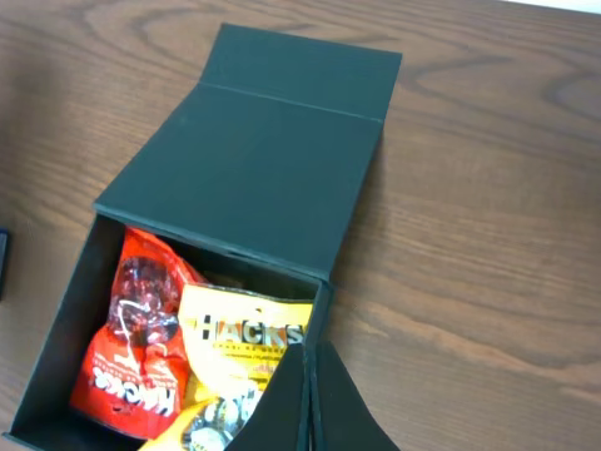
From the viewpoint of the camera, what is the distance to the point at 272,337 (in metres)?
0.33

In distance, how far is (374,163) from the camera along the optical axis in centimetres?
39.0

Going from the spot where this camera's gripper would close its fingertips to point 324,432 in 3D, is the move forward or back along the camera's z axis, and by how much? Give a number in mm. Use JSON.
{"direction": "back", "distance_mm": 35}

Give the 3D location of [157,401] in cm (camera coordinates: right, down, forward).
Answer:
(-11.6, 14.2, 32.9)

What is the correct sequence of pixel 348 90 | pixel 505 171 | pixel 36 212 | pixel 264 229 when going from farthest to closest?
pixel 36 212 → pixel 348 90 → pixel 505 171 → pixel 264 229

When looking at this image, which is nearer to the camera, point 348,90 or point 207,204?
point 207,204

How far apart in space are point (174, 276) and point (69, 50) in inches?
12.89

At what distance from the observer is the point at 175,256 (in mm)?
353

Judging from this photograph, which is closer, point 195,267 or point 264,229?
point 264,229

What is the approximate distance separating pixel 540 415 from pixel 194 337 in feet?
0.92

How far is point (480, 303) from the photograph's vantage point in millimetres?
346

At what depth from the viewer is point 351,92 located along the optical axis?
0.41 meters

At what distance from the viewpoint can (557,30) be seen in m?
0.39

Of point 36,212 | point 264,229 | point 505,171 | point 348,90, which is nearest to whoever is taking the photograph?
point 264,229

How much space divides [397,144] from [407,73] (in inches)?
3.10

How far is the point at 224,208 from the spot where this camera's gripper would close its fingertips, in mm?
246

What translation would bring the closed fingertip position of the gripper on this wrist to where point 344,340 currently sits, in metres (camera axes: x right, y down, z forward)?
(0.038, 0.066, 0.261)

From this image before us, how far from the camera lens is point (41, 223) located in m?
0.43

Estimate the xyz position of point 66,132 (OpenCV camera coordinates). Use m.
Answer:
(-0.261, -0.104, 0.453)

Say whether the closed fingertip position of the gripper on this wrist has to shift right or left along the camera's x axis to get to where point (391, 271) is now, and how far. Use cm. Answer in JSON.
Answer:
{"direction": "right", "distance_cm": 8.1}

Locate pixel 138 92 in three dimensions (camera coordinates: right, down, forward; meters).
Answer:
(-0.180, -0.149, 0.451)

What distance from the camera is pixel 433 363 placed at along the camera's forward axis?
341 mm

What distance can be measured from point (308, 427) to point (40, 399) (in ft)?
1.13

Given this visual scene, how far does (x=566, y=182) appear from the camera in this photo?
14.11 inches

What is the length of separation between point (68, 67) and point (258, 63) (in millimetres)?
232

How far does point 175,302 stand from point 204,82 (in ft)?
0.79
